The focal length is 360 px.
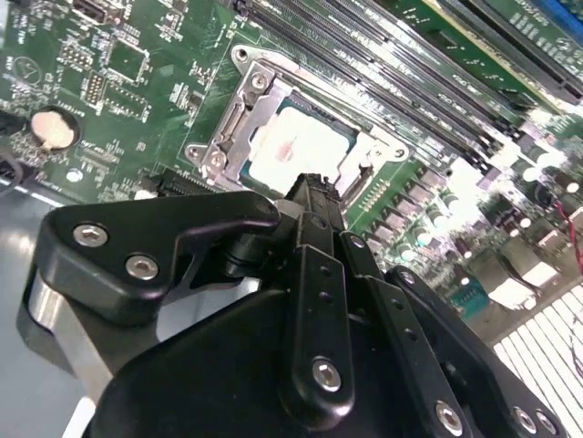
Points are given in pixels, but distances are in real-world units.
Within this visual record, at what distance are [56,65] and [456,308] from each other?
0.911 ft

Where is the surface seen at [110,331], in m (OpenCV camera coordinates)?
(-0.033, 0.021, 0.066)

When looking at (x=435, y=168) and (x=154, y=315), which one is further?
(x=435, y=168)

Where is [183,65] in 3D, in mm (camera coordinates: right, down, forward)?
(-50, -71, 169)

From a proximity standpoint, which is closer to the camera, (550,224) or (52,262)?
(52,262)

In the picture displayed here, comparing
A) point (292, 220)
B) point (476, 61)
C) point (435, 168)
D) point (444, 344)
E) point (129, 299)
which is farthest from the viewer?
point (435, 168)

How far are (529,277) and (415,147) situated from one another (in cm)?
10.1

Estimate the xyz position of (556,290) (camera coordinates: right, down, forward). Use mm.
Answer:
(152, 42, 203)

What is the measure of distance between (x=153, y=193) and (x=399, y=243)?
0.147 m

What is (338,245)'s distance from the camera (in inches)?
4.86

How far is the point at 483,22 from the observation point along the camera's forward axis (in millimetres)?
153

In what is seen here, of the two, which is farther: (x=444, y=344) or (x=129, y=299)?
(x=444, y=344)

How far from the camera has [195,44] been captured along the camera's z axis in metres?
0.164

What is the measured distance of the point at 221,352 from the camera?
0.065 m

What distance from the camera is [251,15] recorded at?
0.511 ft

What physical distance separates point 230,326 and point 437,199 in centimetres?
17.1

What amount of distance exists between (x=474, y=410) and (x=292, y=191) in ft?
0.332

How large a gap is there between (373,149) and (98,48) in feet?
0.457

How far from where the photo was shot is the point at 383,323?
8.6 cm

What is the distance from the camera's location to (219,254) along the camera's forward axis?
0.107 m

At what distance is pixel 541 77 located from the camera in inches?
6.49

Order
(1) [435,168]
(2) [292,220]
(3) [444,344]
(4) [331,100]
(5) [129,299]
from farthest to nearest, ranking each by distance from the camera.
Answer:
(1) [435,168] → (4) [331,100] → (2) [292,220] → (3) [444,344] → (5) [129,299]

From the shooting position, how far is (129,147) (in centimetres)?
19.1
